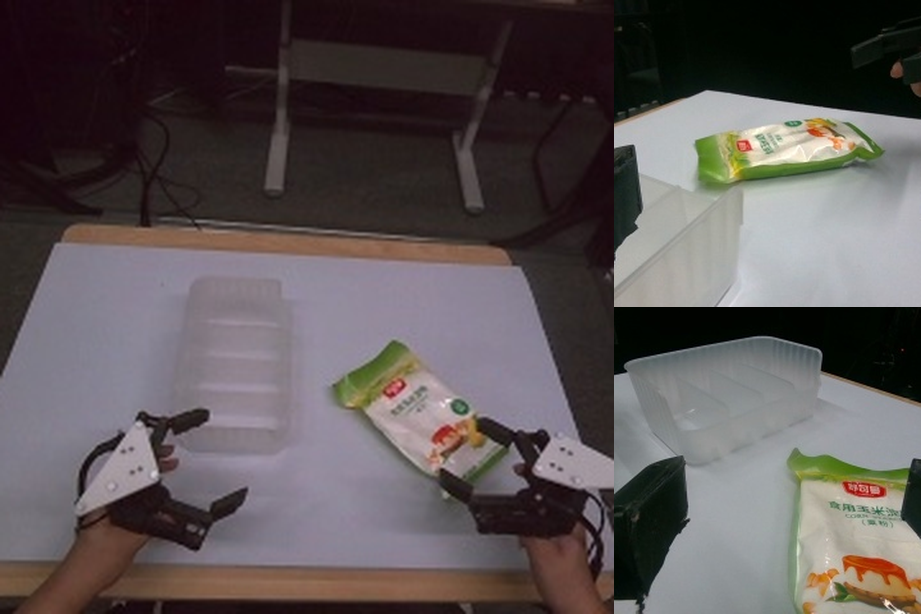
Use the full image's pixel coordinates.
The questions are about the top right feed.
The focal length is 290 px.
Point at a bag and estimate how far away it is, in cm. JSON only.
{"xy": [785, 148], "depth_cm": 35.3}
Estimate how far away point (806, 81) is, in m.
0.992
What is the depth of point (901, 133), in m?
0.461
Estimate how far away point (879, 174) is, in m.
0.350
